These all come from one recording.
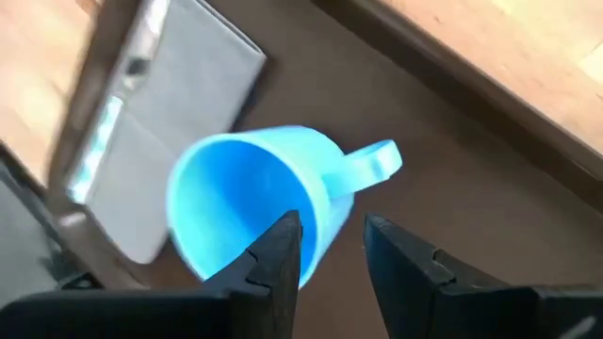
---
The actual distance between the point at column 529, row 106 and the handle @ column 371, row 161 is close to 98mm.
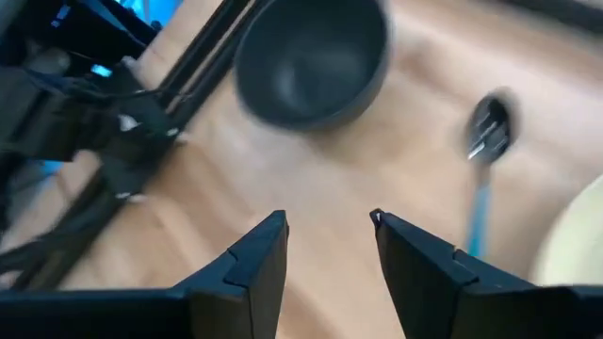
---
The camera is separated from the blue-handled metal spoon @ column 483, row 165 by 253mm.
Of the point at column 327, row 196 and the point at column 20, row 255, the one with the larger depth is the point at column 20, row 255.
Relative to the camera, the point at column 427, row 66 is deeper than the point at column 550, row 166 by 63mm.
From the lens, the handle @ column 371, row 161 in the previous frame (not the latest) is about 137mm away.
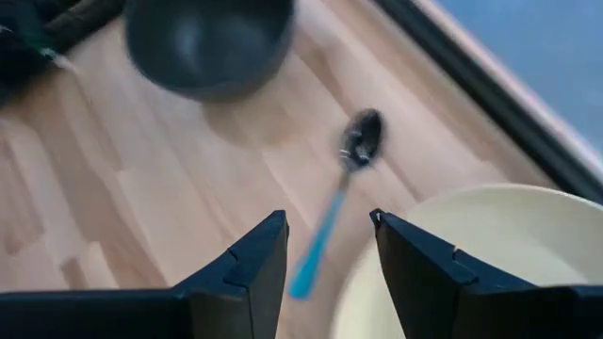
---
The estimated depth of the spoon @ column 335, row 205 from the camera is 274mm.
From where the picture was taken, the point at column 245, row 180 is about 292mm away.
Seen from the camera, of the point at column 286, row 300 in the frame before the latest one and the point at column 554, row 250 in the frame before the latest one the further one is the point at column 286, row 300 in the frame before the latest one.
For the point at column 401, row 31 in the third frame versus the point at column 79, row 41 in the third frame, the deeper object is the point at column 79, row 41 in the third frame.
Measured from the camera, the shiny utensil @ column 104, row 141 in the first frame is 288mm away.
